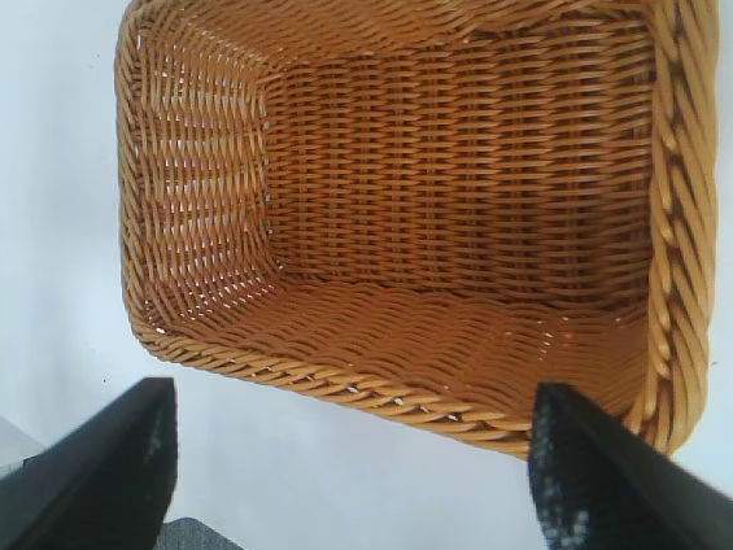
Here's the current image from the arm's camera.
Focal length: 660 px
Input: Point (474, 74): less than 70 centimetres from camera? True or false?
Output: true
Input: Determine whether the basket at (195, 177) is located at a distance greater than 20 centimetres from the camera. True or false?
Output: true
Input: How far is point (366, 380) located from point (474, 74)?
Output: The distance is about 14.7 centimetres.
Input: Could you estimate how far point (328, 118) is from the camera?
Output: About 35.5 centimetres.
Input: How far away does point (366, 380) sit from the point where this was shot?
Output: It's 25.0 centimetres away.
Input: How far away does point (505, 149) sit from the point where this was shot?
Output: Its depth is about 29.5 centimetres.
